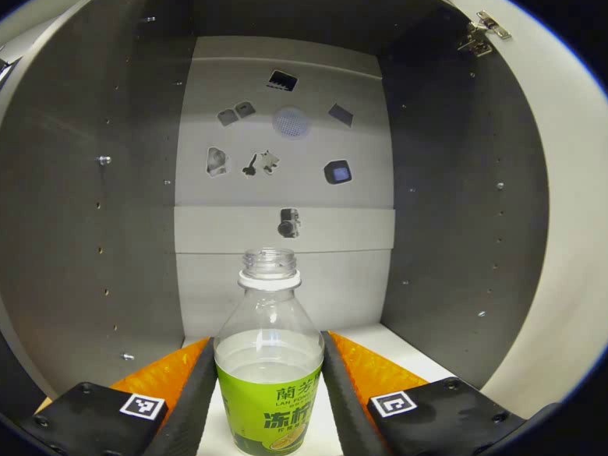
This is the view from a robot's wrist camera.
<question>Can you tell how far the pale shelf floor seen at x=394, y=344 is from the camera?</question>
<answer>That's 35.1 cm.</answer>
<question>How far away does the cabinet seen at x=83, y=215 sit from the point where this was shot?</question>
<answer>Its depth is about 10.1 cm.</answer>
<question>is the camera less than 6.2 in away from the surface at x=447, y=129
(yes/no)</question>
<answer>No.</answer>
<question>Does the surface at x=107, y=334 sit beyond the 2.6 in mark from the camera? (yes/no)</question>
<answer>Yes.</answer>
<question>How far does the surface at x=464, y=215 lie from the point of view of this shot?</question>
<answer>Maybe 26.5 cm.</answer>
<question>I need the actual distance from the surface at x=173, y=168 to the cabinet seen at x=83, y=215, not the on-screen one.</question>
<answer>About 22.2 cm apart.</answer>
